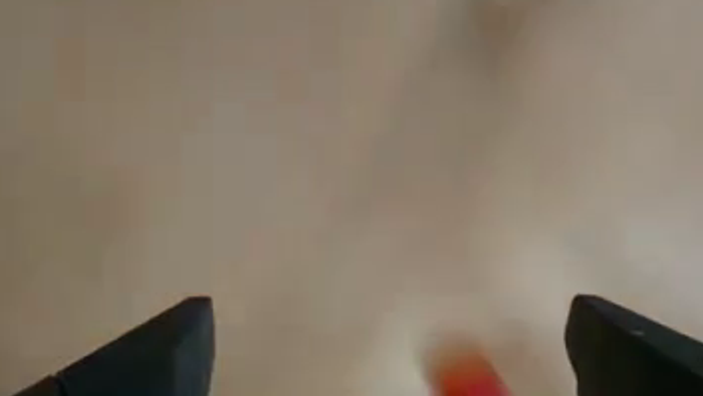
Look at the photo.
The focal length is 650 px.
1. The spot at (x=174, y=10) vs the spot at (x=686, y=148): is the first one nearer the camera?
Yes.
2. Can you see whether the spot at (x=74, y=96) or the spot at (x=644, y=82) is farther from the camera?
spot at (x=644, y=82)
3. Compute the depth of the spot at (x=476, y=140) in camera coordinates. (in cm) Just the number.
16.9
